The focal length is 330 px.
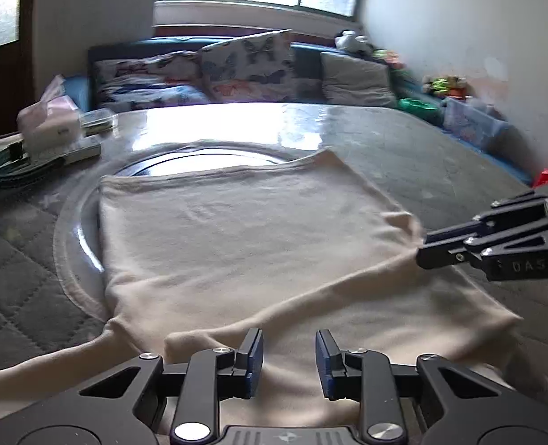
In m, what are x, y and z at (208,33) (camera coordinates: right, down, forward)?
(-0.493, -1.418, 2.147)

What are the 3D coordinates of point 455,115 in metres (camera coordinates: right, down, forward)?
(1.247, -0.784, 1.985)

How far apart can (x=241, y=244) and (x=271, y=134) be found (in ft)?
0.928

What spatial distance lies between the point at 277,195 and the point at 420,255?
159mm

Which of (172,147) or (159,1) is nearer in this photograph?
(172,147)

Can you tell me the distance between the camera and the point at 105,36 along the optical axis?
63.65 inches

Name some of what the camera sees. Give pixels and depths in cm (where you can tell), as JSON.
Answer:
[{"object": "table", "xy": [398, 143], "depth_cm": 56.7}, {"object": "round glass disc", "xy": [73, 228]}, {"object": "tissue box", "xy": [49, 123], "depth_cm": 35.2}, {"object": "blue sofa", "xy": [186, 45], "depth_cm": 179.9}, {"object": "teal tray", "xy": [10, 163]}]

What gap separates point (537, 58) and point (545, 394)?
2.432m

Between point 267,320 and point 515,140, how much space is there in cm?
244.2

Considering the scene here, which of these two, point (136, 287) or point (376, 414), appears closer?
point (376, 414)

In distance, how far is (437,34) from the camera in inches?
86.95

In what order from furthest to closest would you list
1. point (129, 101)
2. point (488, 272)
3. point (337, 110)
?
point (129, 101), point (337, 110), point (488, 272)

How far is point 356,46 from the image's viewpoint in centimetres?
235.6

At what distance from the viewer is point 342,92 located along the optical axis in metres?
2.233

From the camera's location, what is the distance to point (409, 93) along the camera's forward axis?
7.950ft

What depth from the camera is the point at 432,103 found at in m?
2.207

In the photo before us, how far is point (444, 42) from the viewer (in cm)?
217.6

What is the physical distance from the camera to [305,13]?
105.57 inches
